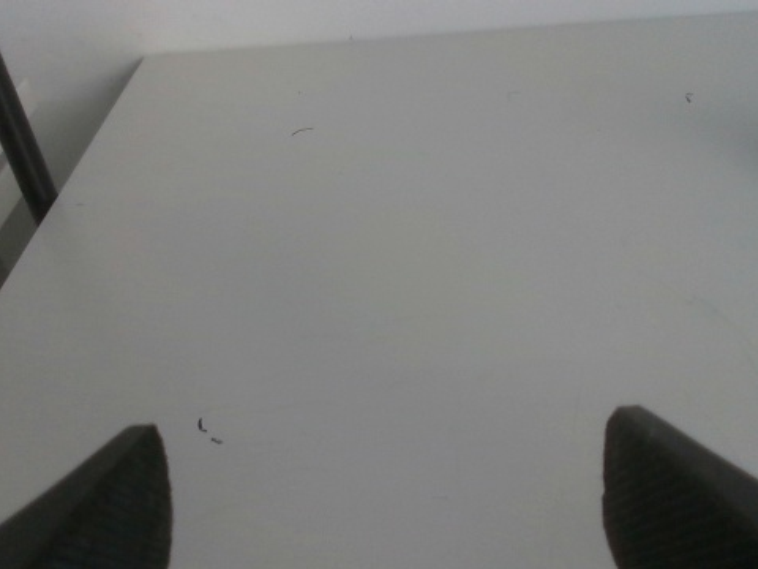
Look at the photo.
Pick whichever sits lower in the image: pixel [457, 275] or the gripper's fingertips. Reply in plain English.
In the image, the gripper's fingertips appear lower than pixel [457, 275].
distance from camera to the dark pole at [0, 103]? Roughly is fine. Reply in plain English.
From the viewpoint of this photo, the dark pole at [0, 103] is 411 mm away.
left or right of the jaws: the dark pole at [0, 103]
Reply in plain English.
With the gripper as reference, the dark pole at [0, 103] sits to the left.
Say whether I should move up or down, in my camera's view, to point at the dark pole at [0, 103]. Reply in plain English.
Judging by the wrist camera, the tool tip reaches alignment with the dark pole at [0, 103] by moving up.
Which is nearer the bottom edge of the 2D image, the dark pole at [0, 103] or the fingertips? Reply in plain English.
The fingertips are closer to the bottom edge than the dark pole at [0, 103].
